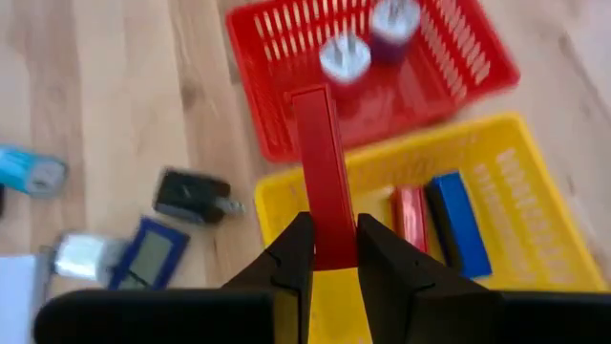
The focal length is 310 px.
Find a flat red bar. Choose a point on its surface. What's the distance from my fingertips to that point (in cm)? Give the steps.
Where the fingertips would meet: pixel (335, 226), depth ~ 10.9 cm
Flat red bar: pixel (324, 162), depth ~ 9.9 cm
Forward = object depth - fingertip depth = 9.9 - 10.9 = -1.0 cm
Right of the fingertips ~ -0.5 cm
Down from the fingertips ~ -2.2 cm
Distance = sqrt(forward**2 + right**2 + down**2) = sqrt((-1.0)**2 + (-0.5)**2 + (-2.2)**2) = 2.5 cm
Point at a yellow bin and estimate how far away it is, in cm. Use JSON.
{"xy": [506, 220], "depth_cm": 19.0}
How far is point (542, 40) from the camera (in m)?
0.238
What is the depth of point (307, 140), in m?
0.101
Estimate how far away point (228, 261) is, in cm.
21.9
